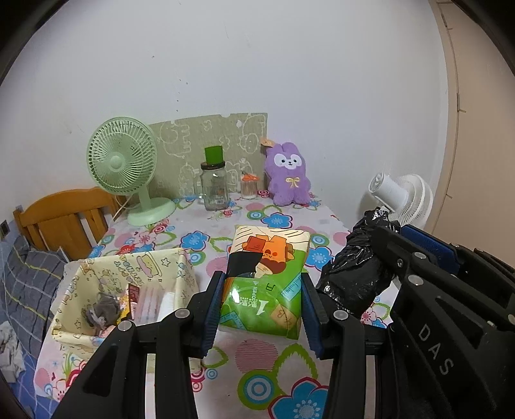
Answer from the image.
(1) versus the purple plush bunny, is the cream fabric basket located at (97, 280) farther or closer in camera depth?
Solution: closer
(2) Which horizontal direction in the frame leads the small cotton-swab jar to the cream fabric basket located at (97, 280)?
Solution: left
(3) Does the purple plush bunny exceed the width that fits between gripper fingers opened to 100 mm?
Solution: Yes
